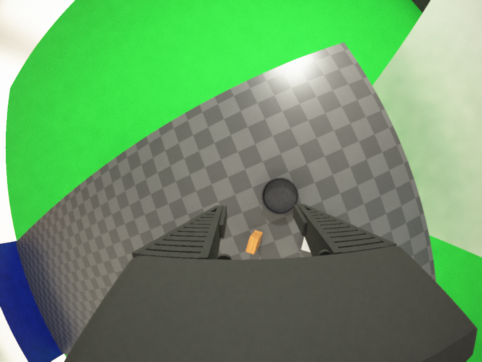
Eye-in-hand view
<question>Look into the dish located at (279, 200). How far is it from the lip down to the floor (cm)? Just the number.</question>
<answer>1.7</answer>
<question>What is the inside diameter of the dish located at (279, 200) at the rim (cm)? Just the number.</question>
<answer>7.6</answer>
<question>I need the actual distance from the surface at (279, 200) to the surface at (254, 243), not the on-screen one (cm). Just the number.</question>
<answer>11.1</answer>
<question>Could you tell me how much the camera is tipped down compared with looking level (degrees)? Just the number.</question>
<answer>76</answer>
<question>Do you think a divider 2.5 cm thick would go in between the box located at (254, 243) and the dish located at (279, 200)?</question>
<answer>Yes</answer>
